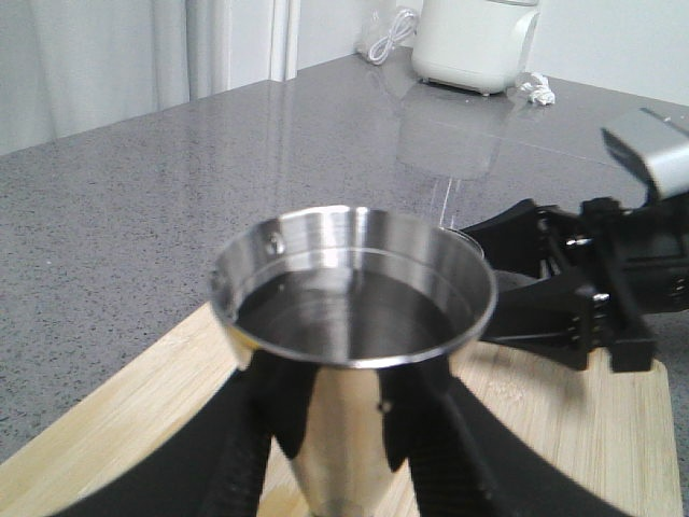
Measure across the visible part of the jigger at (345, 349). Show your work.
True span: about 4.0 cm
Edge pixels: (214, 272), (428, 399)
Span in pixels = sqrt((428 - 214)^2 + (399 - 272)^2) = 249 px
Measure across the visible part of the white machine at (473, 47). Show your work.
True span: about 21.5 cm
Edge pixels: (413, 47), (529, 47)
Span in pixels = 529 - 413 = 116 px
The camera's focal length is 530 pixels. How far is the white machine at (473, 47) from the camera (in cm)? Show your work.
Distance = focal length * true span / span in pixels = 530 * 21.5 / 116 = 98.2 cm
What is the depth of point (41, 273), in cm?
36.8
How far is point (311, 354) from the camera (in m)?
0.111
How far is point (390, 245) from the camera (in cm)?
10.5
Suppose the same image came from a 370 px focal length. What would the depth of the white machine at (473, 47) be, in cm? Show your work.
Distance = focal length * true span / span in pixels = 370 * 21.5 / 116 = 68.6 cm
